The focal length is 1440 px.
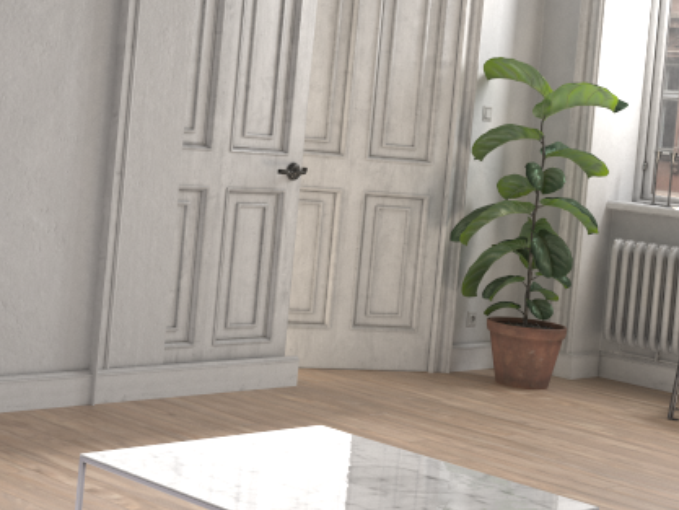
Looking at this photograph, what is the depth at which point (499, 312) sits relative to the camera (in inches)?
314

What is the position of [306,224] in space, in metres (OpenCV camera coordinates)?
(-0.16, -0.15, 7.21)

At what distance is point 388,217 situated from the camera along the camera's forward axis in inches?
291

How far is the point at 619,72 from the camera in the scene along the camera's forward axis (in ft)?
25.9

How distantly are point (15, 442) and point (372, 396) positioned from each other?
6.88 feet

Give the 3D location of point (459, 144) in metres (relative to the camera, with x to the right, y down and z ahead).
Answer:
(0.61, -0.57, 7.52)

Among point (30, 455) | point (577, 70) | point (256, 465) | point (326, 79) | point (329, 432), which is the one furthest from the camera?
point (577, 70)

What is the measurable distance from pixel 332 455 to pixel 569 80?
459 cm

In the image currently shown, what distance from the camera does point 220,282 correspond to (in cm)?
637

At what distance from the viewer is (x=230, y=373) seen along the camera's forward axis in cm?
643

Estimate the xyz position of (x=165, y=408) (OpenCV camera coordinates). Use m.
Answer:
(-0.71, 0.63, 5.93)

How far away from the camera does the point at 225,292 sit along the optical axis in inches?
253

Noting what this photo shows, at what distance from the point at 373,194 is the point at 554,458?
1960 mm

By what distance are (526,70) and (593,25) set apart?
1.88 feet

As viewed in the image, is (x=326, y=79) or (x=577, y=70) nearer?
(x=326, y=79)

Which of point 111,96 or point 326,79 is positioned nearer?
point 111,96

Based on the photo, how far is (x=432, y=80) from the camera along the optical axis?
24.3 feet

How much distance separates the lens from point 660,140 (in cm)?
809

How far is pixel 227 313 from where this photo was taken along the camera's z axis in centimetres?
645

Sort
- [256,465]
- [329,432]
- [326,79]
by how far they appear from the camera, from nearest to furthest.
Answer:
[256,465] → [329,432] → [326,79]

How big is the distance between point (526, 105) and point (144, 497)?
4.07m

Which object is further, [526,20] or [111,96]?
[526,20]

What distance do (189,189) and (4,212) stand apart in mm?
1010
